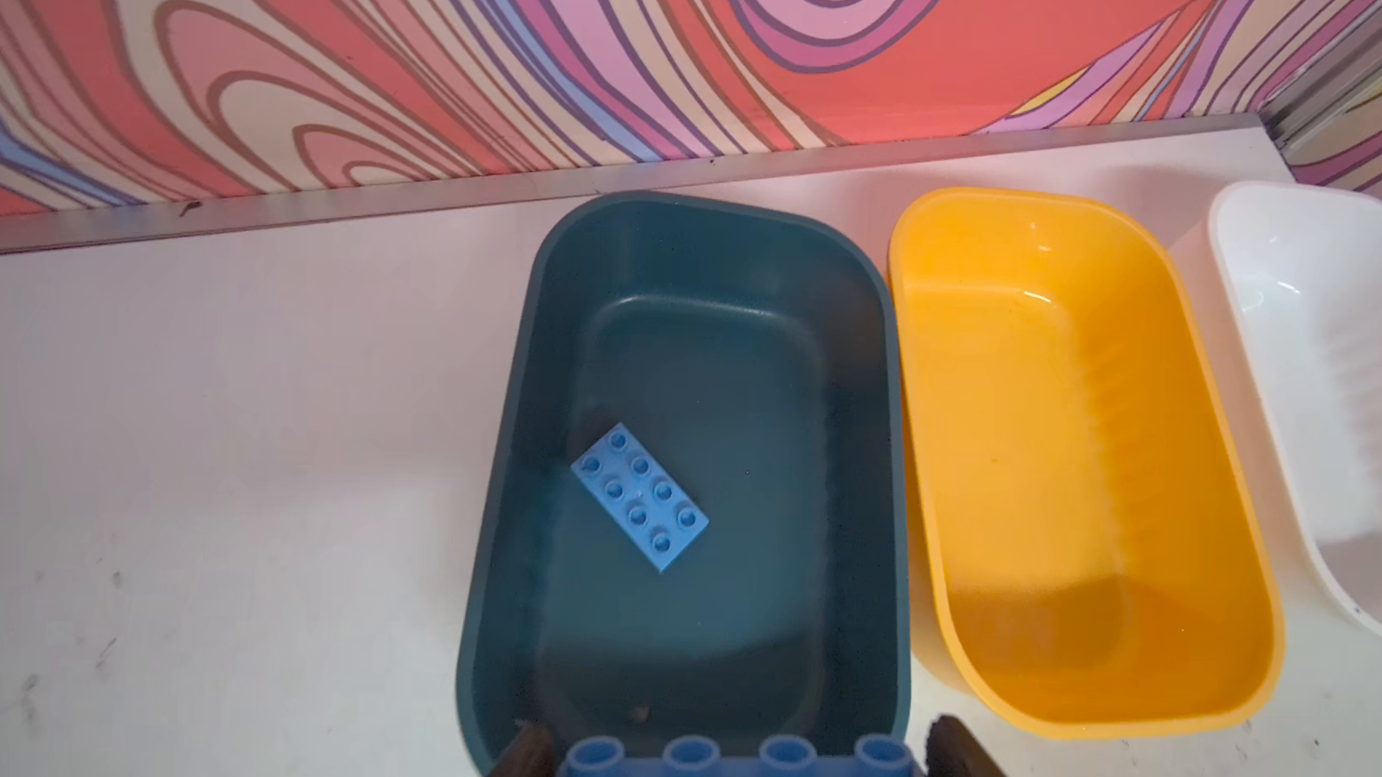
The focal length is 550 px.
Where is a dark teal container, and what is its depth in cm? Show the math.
Position in the image: (502, 512)
Endpoints: (489, 484), (902, 473)
Span in pixels = √((902 - 489)² + (484 - 473)²) = 413 px
Actual span ≈ 16.5 cm
Depth = focal length × actual span / span in pixels = 550 × 16.5 / 413 = 22.0 cm
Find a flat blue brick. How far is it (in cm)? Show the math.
Position in the image: (641, 495)
Endpoints: (594, 443), (687, 549)
Span in pixels = √((687 - 594)² + (549 - 443)²) = 141 px
Actual span ≈ 6.4 cm
Depth = focal length × actual span / span in pixels = 550 × 6.4 / 141 = 25.0 cm
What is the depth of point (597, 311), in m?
0.293
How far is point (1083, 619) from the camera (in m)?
0.291
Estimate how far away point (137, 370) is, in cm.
26.3
